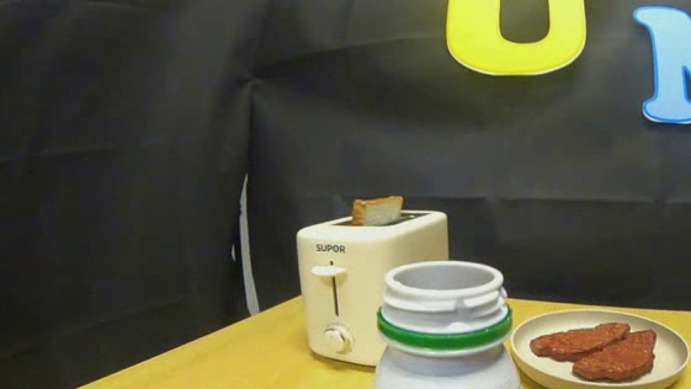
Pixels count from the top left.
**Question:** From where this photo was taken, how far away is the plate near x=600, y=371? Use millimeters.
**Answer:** 285

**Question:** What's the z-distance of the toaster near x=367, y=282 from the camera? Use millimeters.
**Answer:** 392

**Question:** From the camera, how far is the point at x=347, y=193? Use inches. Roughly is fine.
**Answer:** 33

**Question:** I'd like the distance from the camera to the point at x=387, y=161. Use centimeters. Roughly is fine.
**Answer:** 79

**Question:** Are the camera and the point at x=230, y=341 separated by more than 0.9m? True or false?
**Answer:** false

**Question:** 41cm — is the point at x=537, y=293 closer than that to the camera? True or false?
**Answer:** false

